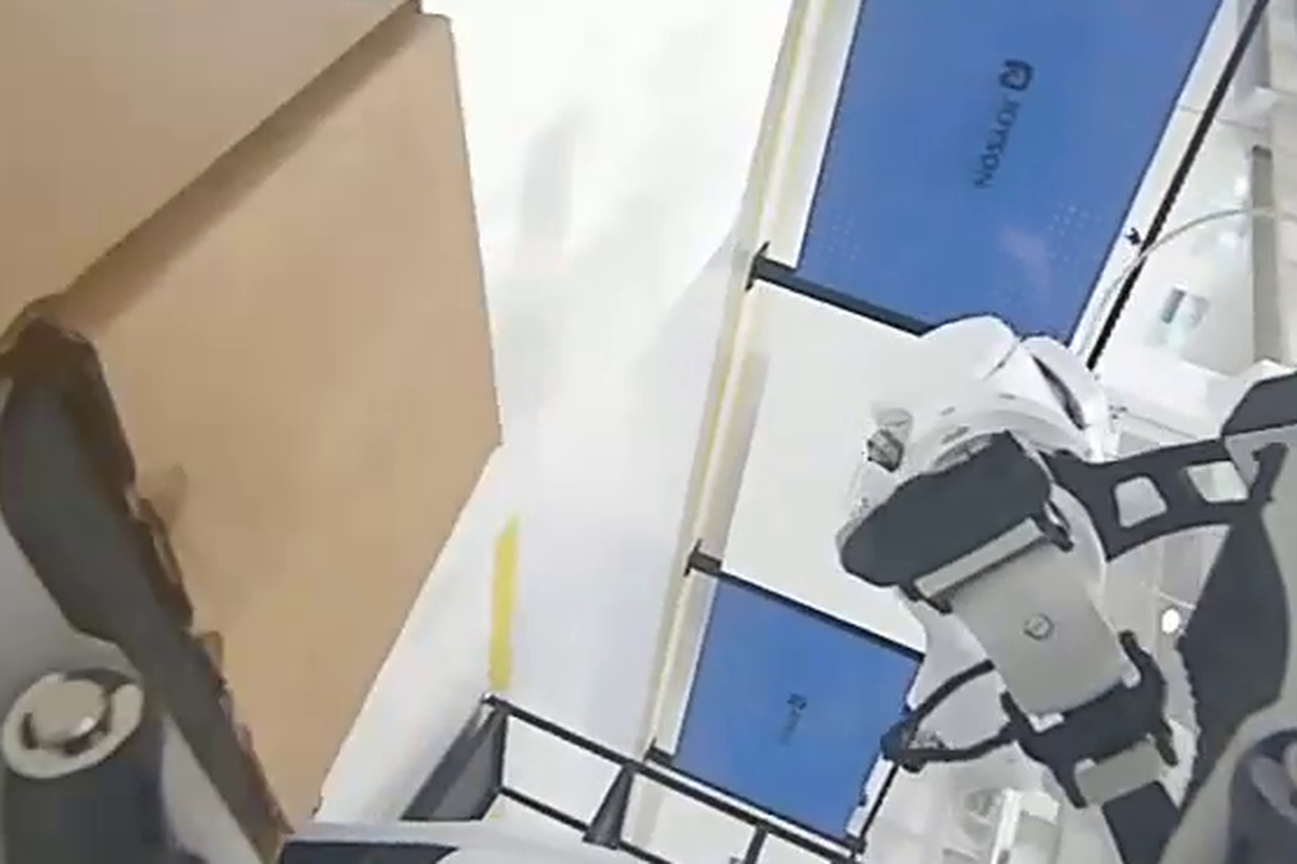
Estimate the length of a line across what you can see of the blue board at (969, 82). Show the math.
True size ≈ 89.5 cm
Edge pixels: (851, 50), (1161, 135)
Apparent size = √((1161 - 851)² + (135 - 50)²) = 321 px
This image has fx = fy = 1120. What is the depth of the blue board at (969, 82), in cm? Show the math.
Depth = focal length · true size / apparent size = 1120 · 89.5 / 321 = 312.3 cm
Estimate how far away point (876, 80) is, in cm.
325.2
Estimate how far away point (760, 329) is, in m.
3.886
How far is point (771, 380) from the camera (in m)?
3.985
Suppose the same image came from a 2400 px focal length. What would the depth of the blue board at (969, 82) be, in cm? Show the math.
Depth = focal length · true size / apparent size = 2400 · 89.5 / 321 = 669.2 cm
